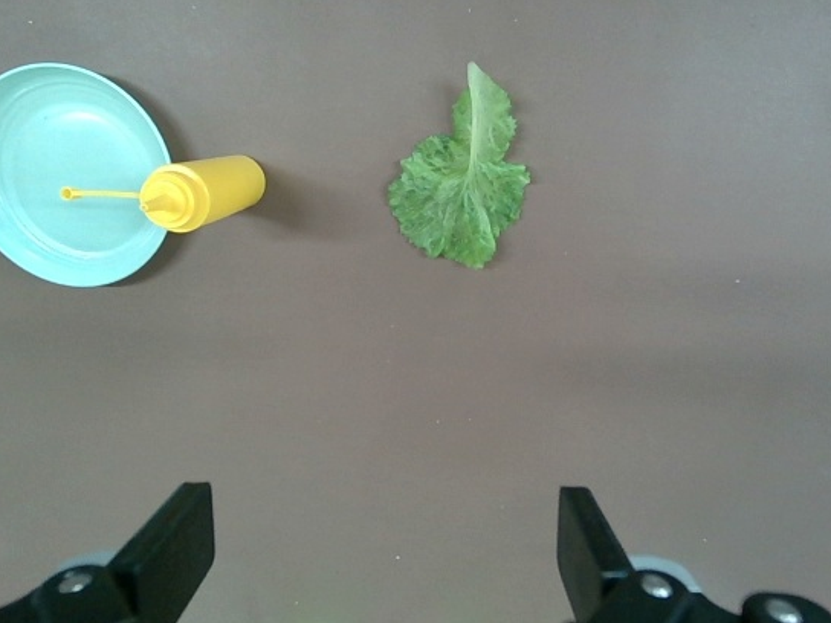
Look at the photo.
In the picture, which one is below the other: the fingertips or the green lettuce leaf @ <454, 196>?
the fingertips
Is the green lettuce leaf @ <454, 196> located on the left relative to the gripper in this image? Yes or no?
no
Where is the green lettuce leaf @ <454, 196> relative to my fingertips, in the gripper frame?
right by 36 millimetres / up by 98 millimetres / forward by 376 millimetres
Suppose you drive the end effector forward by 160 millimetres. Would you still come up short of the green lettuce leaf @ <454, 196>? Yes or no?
yes
